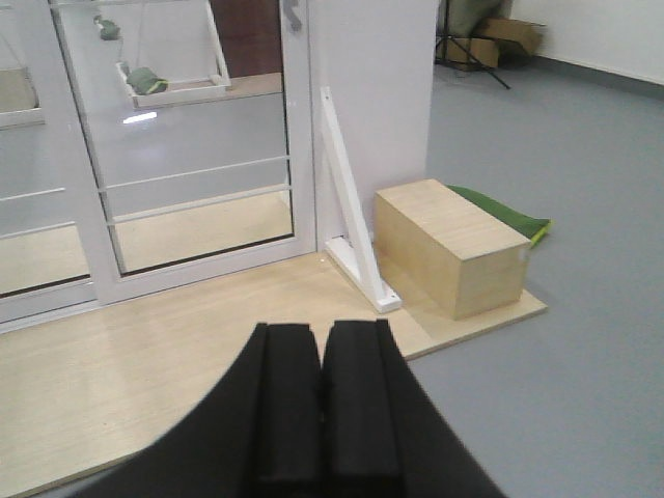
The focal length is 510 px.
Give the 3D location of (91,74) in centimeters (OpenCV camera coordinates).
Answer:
(-57.5, -38.5, 129.0)

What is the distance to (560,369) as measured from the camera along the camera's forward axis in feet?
4.389

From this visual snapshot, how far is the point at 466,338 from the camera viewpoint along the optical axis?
1429mm

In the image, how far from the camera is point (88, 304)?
1.556 meters

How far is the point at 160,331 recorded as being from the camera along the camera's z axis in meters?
1.461

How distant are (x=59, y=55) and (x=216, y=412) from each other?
1374mm

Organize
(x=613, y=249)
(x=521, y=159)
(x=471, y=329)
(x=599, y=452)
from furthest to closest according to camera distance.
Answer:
(x=521, y=159)
(x=613, y=249)
(x=471, y=329)
(x=599, y=452)

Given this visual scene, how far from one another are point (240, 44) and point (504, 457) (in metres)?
1.218

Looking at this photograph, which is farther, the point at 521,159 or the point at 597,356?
the point at 521,159

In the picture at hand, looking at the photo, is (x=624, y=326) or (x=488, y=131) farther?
(x=488, y=131)

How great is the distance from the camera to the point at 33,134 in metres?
1.322

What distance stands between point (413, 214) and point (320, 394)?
5.044ft

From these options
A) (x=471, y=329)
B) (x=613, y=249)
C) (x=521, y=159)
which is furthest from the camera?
(x=521, y=159)

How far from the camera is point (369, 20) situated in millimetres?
1539

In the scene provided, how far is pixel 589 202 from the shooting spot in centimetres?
213.9

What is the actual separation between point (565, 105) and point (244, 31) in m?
2.612

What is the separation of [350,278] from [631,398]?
811 mm

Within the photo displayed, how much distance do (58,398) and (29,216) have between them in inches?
19.56

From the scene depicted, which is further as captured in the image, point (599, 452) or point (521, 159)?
point (521, 159)

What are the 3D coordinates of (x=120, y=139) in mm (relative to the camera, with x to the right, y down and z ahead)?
(-543, -239, 1392)

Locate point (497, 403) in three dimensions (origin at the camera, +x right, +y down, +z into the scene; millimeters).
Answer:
(421, 421, 1246)

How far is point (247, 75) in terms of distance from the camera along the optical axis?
4.820 ft

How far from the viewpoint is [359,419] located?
0.095 meters
